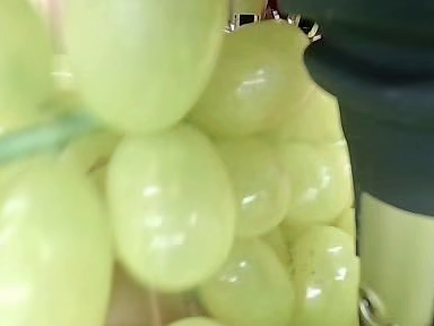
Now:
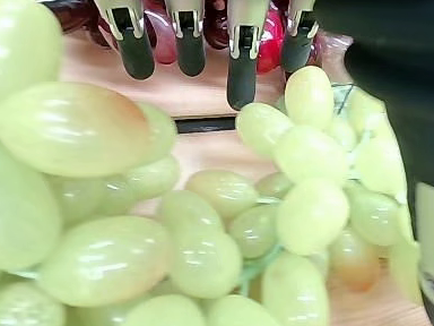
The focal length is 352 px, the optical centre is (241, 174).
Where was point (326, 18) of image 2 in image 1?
on the gripper
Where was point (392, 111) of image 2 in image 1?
on the gripper
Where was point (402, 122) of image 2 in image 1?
on the gripper
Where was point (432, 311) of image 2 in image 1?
on the gripper
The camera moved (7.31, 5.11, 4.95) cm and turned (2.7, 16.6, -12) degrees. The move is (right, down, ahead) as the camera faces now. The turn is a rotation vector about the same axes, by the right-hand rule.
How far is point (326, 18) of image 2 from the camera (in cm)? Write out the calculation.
In image 1: it moves with the camera, so can't triangulate
Depth by eye ≈ 6.1 cm
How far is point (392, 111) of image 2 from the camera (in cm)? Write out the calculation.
In image 1: it moves with the camera, so can't triangulate
Depth by eye ≈ 6.5 cm
